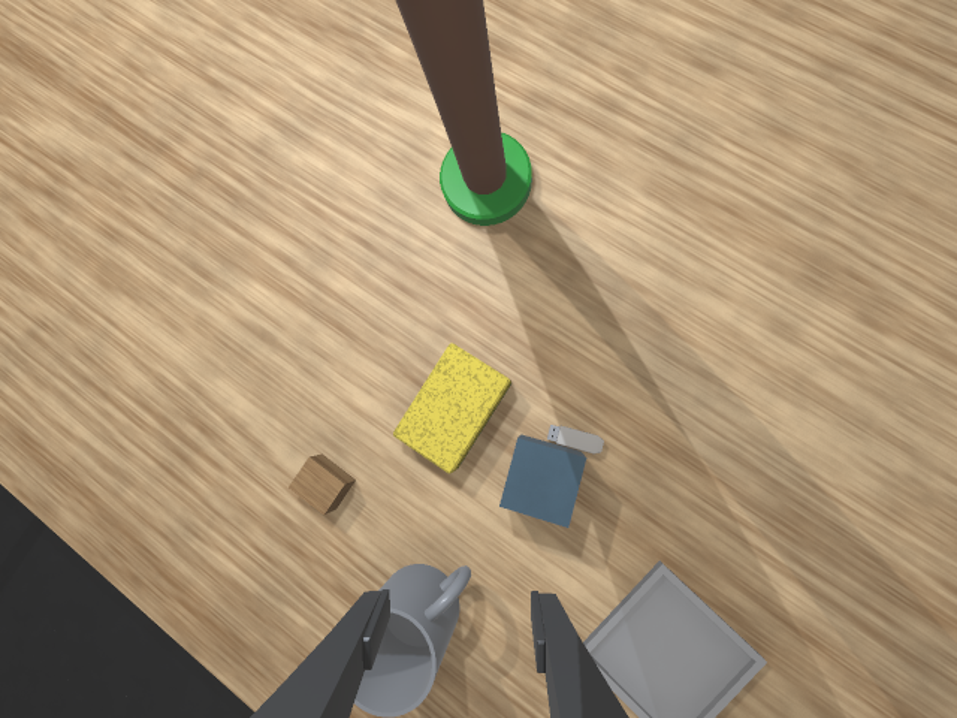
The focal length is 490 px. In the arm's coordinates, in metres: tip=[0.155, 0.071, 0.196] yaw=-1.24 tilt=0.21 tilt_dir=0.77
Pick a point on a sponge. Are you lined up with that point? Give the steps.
Sponge: at (452, 409)
Where the gripper would land: (516, 469)
Gap right in the picture: about -0.058 m
Gap up in the picture: about 0.050 m
Picture right, in the arm's axes = (cos(yaw), sin(yaw)) = (cos(-1.24), sin(-1.24)) = (0.325, -0.946)
Picture up, in the arm's axes = (-sin(yaw), cos(yaw)) = (0.946, 0.325)
Move = gap right * picture right + gap up * picture up = -0.058 * (0.325, -0.946) + 0.050 * (0.946, 0.325) = (0.028, 0.071) m
Goal = tip + move = (0.155, 0.071) + (0.028, 0.071) = (0.183, 0.142) m
Distance to move = sqrt(0.028^2 + 0.071^2) = 0.076 m
Lined up (within 0.02 m)? 0.076 >= 0.02, so no
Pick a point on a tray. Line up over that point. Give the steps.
Tray: at (670, 651)
Where the gripper would land: (516, 469)
Gap right in the picture: about 0.130 m
Gap up in the picture: about -0.160 m
Picture right, in the arm's axes = (cos(yaw), sin(yaw)) = (cos(-1.24), sin(-1.24)) = (0.325, -0.946)
Picture up, in the arm's axes = (-sin(yaw), cos(yaw)) = (0.946, 0.325)
Move = gap right * picture right + gap up * picture up = 0.130 * (0.325, -0.946) + (-0.160) * (0.946, 0.325) = (-0.109, -0.175) m
Goal = tip + move = (0.155, 0.071) + (-0.109, -0.175) = (0.046, -0.104) m
Distance to move = sqrt((-0.109)^2 + (-0.175)^2) = 0.206 m
Already lined up (within 0.02 m)? 0.206 >= 0.02, so no
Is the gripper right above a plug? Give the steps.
Plug: at (576, 439)
Where the gripper would land: (516, 469)
Gap right in the picture: about 0.052 m
Gap up in the picture: about 0.022 m
Picture right, in the arm's axes = (cos(yaw), sin(yaw)) = (cos(-1.24), sin(-1.24)) = (0.325, -0.946)
Picture up, in the arm's axes = (-sin(yaw), cos(yaw)) = (0.946, 0.325)
Move = gap right * picture right + gap up * picture up = 0.052 * (0.325, -0.946) + 0.022 * (0.946, 0.325) = (0.038, -0.042) m
Goal = tip + move = (0.155, 0.071) + (0.038, -0.042) = (0.193, 0.029) m
Distance to move = sqrt(0.038^2 + (-0.042)^2) = 0.057 m
Lined up (within 0.02 m)? 0.057 >= 0.02, so no
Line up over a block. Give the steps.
Block: at (322, 483)
Where the gripper would land: (516, 469)
Gap right in the picture: about -0.181 m
Gap up in the picture: about -0.019 m
Picture right, in the arm's axes = (cos(yaw), sin(yaw)) = (cos(-1.24), sin(-1.24)) = (0.325, -0.946)
Picture up, in the arm's axes = (-sin(yaw), cos(yaw)) = (0.946, 0.325)
Move = gap right * picture right + gap up * picture up = -0.181 * (0.325, -0.946) + (-0.019) * (0.946, 0.325) = (-0.077, 0.165) m
Goal = tip + move = (0.155, 0.071) + (-0.077, 0.165) = (0.078, 0.236) m
Distance to move = sqrt((-0.077)^2 + 0.165^2) = 0.182 m
Already lined up (within 0.02 m)? 0.182 >= 0.02, so no
